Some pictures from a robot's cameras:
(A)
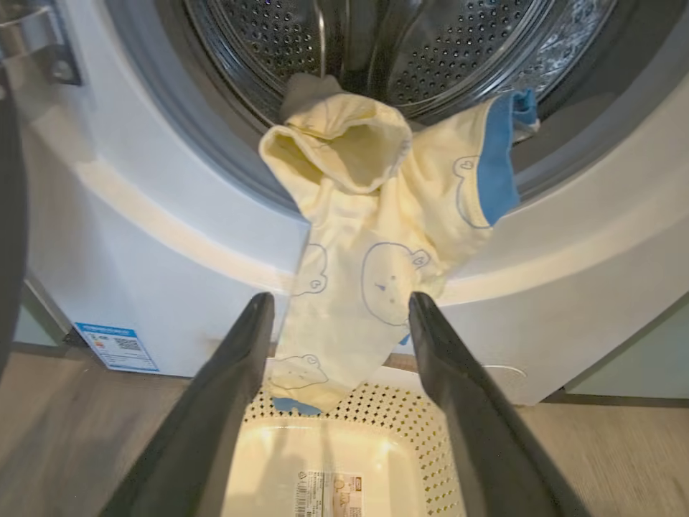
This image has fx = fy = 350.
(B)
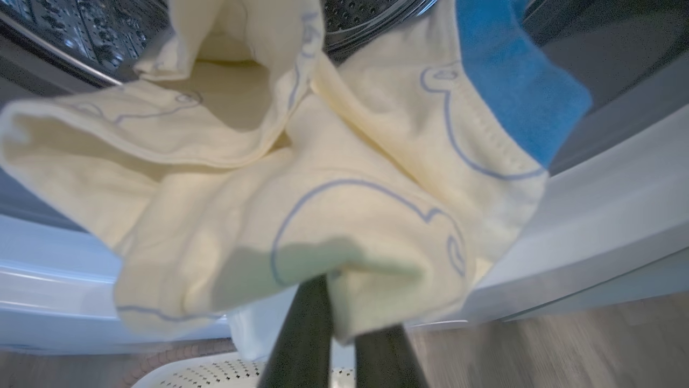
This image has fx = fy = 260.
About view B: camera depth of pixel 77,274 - 15 centimeters.
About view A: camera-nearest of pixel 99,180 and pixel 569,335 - Pixel 99,180.
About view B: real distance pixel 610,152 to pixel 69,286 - 30 centimeters.
